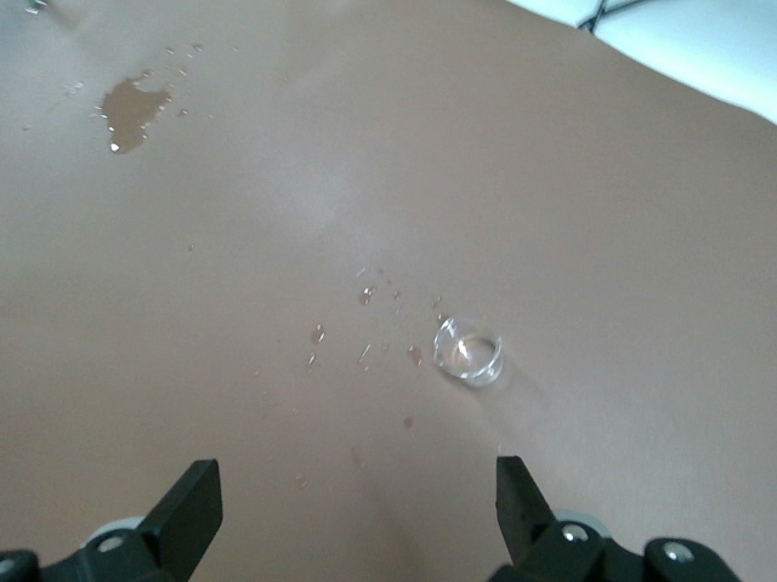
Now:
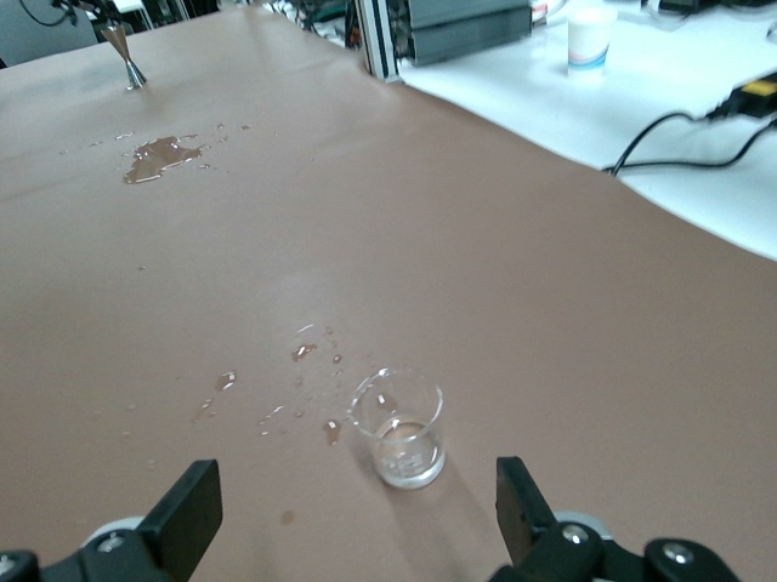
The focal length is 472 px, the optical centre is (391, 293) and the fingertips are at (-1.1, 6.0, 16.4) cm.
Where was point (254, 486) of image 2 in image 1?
[376, 408]
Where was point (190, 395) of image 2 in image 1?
[295, 353]
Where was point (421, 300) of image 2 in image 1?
[448, 223]
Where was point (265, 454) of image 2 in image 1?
[374, 383]
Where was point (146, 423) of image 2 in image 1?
[275, 383]
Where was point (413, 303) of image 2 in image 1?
[442, 228]
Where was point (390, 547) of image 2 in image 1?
[483, 425]
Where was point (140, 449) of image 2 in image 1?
[281, 402]
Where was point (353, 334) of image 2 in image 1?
[401, 269]
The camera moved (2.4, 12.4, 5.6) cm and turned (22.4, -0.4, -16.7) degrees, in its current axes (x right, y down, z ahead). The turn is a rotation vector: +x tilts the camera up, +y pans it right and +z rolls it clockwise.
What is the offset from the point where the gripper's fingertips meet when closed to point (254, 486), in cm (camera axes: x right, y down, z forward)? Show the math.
Same point in image 1: (376, 408)
Lens distortion: small
Without the rotation = (376, 408) rotated by (-22.4, 0.4, 16.7) degrees = (307, 622)
Disparity in y = 622 - 486 = 136 px
Pixels from centre = 622 - 293 = 329 px
Depth = (focal length * move down - pixels from centre * move ahead) / disparity = (472 * 12.4 - 329 * 5.6) / 136 = (5852.8 - 1842.4) / 136 = 4010.4 / 136 = 29.5 cm
Right of the camera ~ -8.6 cm
Down from the camera ~ 12.3 cm
Offset = (right, down, depth) - fingertips = (-8.6, 12.3, 29.5) - (-1.1, 6.0, 16.4) = (-7.5, 6.3, 13.1) cm
Is that point where the fingertips would close? no
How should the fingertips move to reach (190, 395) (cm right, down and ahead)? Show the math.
Same point in image 1: (295, 353)
Lens distortion: small
Without the rotation = (295, 353) rotated by (-22.4, 0.4, 16.7) degrees = (243, 522)
Disparity in y = 522 - 395 = 127 px
Pixels from centre = 522 - 293 = 229 px
Depth = (focal length * move down - pixels from centre * move ahead) / disparity = (472 * 12.4 - 229 * 5.6) / 127 = (5852.8 - 1282.4) / 127 = 4570.4 / 127 = 36.0 cm
Right of the camera ~ -15.5 cm
Down from the camera ~ 7.9 cm
Offset = (right, down, depth) - fingertips = (-15.5, 7.9, 36.0) - (-1.1, 6.0, 16.4) = (-14.4, 1.9, 19.6) cm
Is that point where the fingertips would close? no
